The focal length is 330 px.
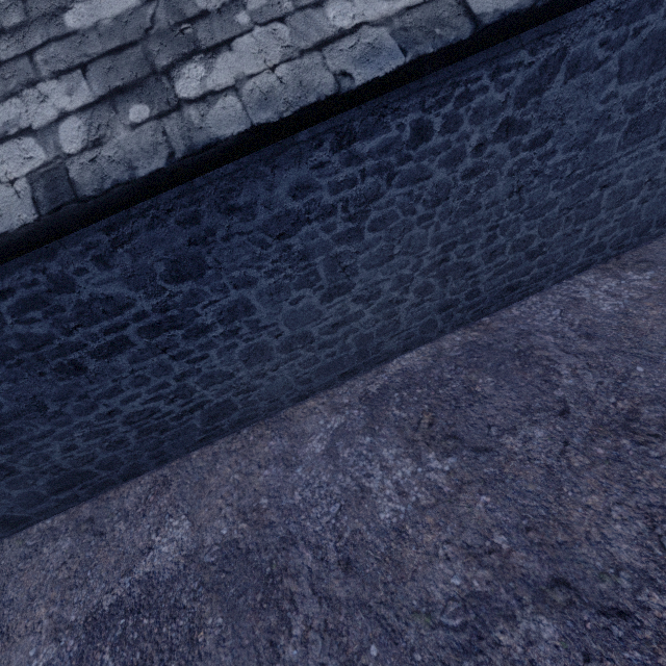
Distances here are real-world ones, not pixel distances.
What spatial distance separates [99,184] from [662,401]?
4.73 meters

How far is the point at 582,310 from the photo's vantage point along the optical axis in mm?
3836

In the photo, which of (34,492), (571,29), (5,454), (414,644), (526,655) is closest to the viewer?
(526,655)

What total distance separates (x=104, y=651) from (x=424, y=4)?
18.6ft

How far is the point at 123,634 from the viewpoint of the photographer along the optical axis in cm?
292

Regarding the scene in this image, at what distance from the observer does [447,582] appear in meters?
2.48

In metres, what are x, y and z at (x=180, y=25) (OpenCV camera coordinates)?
(-1.08, -2.17, 2.35)

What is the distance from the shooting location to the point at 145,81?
2309 millimetres

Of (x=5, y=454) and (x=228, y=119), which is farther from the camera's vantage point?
(x=5, y=454)

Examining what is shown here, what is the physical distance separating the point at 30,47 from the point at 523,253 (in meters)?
4.70

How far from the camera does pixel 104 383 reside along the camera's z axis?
325 centimetres

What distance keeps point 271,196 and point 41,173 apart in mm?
1530

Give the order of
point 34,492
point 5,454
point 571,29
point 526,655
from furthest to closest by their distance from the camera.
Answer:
point 34,492, point 5,454, point 571,29, point 526,655

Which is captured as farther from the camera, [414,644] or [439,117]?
[439,117]

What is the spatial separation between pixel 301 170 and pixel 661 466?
363 cm

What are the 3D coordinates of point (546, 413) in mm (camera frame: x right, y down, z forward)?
(2011, 758, 3131)

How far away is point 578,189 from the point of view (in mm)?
3500

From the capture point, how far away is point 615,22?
8.73 feet

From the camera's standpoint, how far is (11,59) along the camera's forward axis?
2.36 meters

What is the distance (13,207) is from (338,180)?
2.28 meters

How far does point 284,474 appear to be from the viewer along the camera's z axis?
3.54 metres

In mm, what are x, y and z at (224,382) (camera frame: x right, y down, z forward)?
(-1195, 543, 3660)

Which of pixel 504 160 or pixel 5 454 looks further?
pixel 5 454
